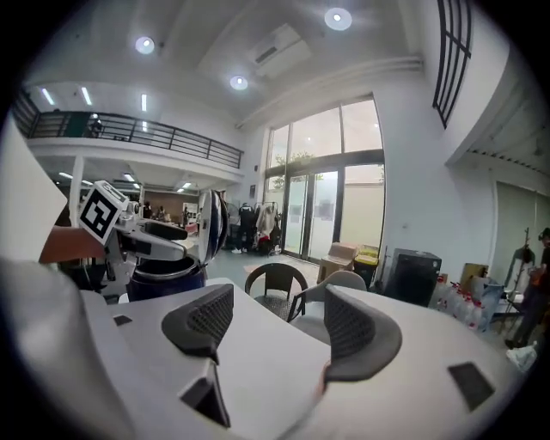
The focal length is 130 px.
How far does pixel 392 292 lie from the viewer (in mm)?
1323

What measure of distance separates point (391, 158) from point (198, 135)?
6025 millimetres

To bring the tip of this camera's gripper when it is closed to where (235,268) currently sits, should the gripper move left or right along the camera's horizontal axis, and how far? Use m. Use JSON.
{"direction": "left", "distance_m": 1.010}

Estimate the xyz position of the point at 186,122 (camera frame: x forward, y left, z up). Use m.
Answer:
(3.548, 3.407, 3.746)

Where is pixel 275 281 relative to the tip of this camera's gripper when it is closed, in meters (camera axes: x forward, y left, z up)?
(1.177, 0.016, -0.550)

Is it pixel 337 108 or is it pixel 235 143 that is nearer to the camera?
pixel 337 108

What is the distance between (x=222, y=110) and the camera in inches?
169.42

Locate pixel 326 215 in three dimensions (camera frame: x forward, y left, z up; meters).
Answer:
(3.359, -1.290, 0.207)

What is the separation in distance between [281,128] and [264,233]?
4154 millimetres

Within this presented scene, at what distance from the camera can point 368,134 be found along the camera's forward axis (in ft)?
8.332

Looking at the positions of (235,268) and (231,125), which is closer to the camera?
(235,268)

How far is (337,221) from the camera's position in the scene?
3144mm

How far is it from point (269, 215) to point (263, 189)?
51.65 inches

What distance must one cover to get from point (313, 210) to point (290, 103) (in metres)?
3.747

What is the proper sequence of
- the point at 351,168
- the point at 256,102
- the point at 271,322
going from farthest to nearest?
the point at 256,102
the point at 351,168
the point at 271,322

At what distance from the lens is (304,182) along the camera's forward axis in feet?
12.565

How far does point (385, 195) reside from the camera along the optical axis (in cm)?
233.2

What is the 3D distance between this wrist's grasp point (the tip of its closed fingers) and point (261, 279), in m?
2.651

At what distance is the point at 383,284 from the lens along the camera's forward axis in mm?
1863

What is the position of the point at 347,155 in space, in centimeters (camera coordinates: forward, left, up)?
(291.5, -180.0, 175.2)

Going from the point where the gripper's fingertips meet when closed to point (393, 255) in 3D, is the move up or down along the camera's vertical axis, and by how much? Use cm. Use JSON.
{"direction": "down", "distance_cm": 52.3}

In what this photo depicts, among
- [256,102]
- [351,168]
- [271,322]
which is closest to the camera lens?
[271,322]

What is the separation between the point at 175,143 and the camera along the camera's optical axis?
3525mm

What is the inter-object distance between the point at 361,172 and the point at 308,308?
3195 millimetres

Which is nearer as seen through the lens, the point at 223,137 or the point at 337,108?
the point at 337,108

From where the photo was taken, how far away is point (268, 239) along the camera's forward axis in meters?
4.118

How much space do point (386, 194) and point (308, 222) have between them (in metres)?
2.102
